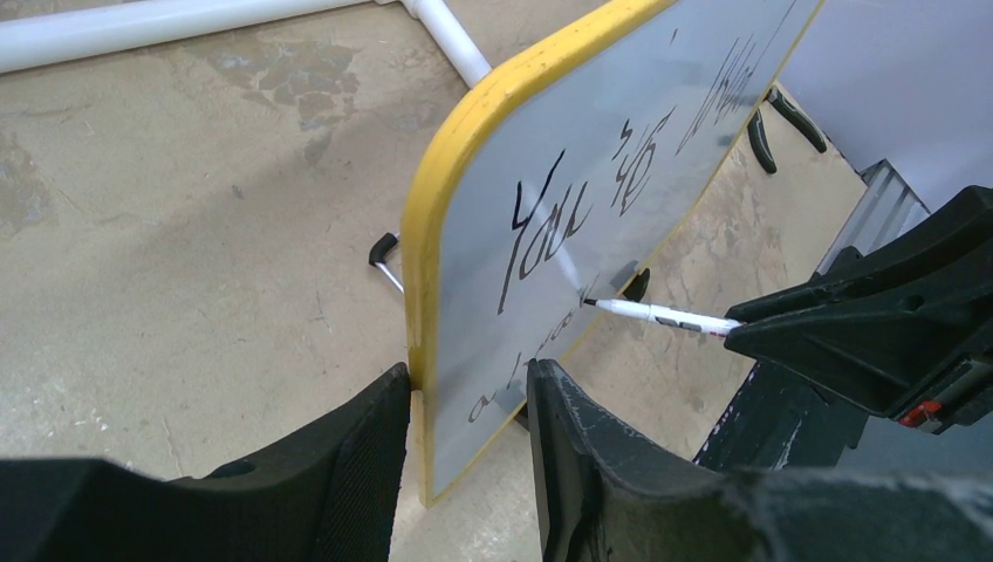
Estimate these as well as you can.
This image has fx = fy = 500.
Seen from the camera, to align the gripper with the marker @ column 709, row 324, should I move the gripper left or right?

right

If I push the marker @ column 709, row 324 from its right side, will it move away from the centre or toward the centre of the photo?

toward the centre

